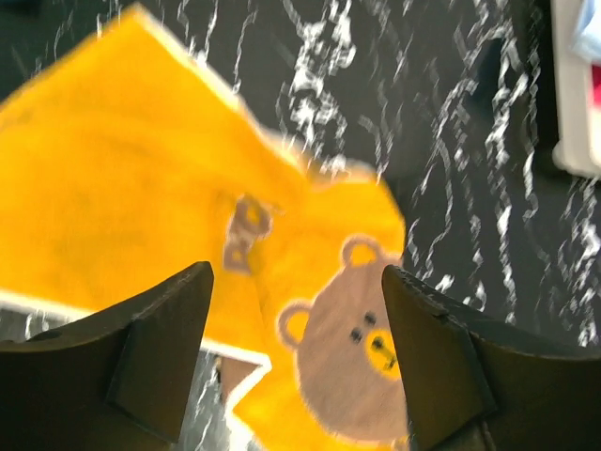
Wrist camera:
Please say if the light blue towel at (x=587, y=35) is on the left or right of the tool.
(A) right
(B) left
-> (A) right
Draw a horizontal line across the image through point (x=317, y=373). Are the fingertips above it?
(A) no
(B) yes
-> (B) yes
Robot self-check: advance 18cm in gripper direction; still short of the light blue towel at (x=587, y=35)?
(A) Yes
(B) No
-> (A) Yes
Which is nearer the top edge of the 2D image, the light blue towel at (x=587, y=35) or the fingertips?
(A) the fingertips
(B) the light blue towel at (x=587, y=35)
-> (B) the light blue towel at (x=587, y=35)
